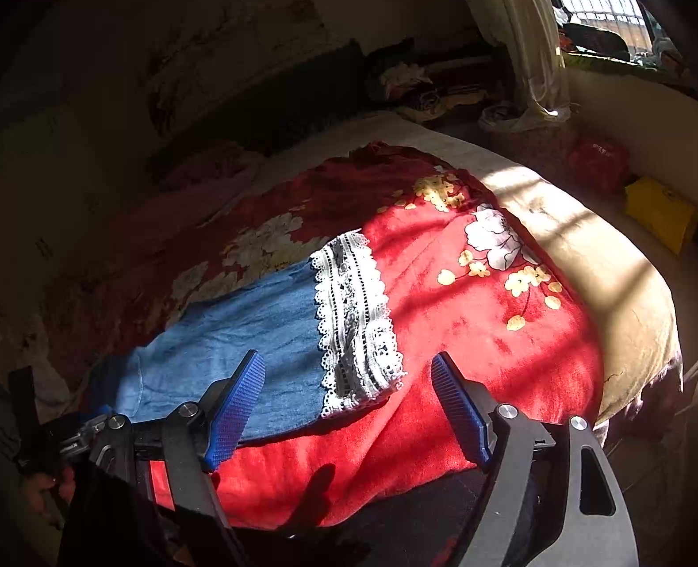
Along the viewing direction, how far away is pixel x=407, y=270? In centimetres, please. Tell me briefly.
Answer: The depth of pixel x=407, y=270 is 26.8 cm.
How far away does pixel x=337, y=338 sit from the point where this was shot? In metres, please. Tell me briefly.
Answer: In this image, the depth of pixel x=337, y=338 is roughly 0.229 m.
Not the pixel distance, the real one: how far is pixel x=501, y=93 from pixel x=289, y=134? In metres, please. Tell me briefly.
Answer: Measured point to point, pixel x=501, y=93 and pixel x=289, y=134 are 1.456 m apart.
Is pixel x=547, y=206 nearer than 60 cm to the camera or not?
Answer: Yes
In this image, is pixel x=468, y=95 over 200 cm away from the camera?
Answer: No
